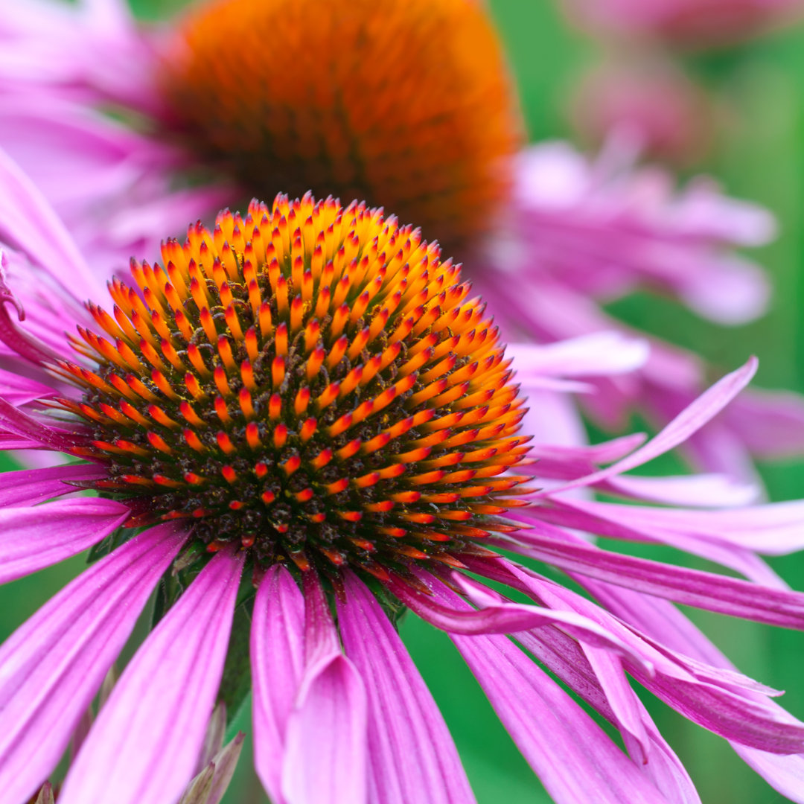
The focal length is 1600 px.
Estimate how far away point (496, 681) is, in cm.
11.9
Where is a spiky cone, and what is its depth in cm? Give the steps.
Pixel: (304, 393)
Endpoints: (76, 339), (525, 448)
Size in the image = √((525 - 76)² + (448 - 339)²) = 462 px
Physical size ≈ 3.8 cm
Distance = focal length × physical size / size in the image = 1600 × 3.8 / 462 = 13.2 cm
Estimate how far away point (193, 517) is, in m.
0.122
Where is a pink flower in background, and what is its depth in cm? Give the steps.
Pixel: (645, 109)
Endpoints: (575, 89), (713, 128)
Size in the image = √((713 - 575)² + (128 - 89)²) = 143 px
Physical size ≈ 3.1 cm
Distance = focal length × physical size / size in the image = 1600 × 3.1 / 143 = 34.7 cm
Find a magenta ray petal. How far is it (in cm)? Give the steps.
Pixel: (508, 616)
Endpoints: (391, 590), (650, 665)
Size in the image = √((650 - 391)² + (665 - 590)²) = 270 px
Physical size ≈ 1.9 cm
Distance = focal length × physical size / size in the image = 1600 × 1.9 / 270 = 11.3 cm
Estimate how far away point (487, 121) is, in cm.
20.4
